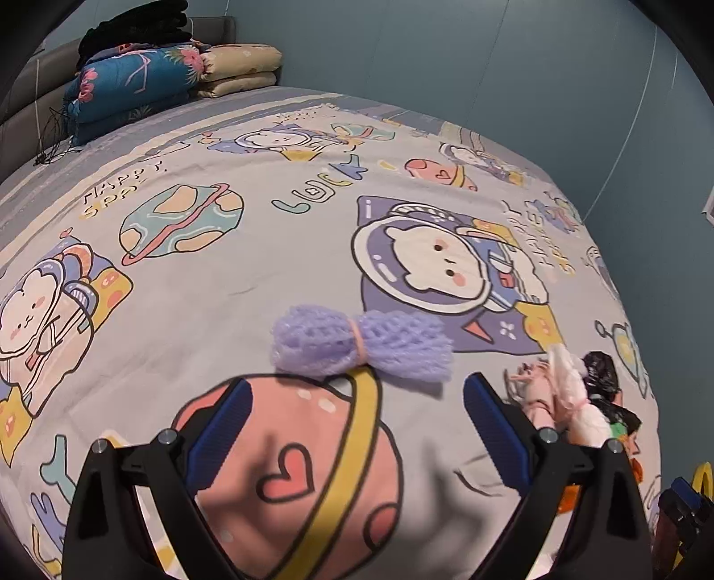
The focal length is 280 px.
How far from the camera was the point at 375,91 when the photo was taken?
1.202m

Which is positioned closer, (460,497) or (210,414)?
(210,414)

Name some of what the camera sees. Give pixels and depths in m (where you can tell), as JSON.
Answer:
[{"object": "purple net", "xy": [362, 343]}, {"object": "bedsheet", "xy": [187, 277], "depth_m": 0.220}]

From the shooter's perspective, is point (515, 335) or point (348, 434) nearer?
point (348, 434)

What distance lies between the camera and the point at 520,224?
42.7 centimetres

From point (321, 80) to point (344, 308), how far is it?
1.693 metres

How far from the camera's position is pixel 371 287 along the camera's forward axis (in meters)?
0.257

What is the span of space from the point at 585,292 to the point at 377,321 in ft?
1.282

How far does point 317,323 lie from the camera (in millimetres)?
168

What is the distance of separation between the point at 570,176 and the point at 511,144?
15.06 inches

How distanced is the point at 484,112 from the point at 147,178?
1478mm

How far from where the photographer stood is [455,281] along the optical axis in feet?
0.935

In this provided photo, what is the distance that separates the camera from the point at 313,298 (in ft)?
0.771

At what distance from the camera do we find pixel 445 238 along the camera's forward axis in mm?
338

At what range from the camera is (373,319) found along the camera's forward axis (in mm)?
192

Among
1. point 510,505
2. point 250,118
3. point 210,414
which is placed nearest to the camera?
point 210,414

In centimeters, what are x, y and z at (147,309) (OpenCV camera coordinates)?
(-18.3, 0.5, 18.7)

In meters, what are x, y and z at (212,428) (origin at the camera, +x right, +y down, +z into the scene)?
(-0.049, 0.042, 0.076)
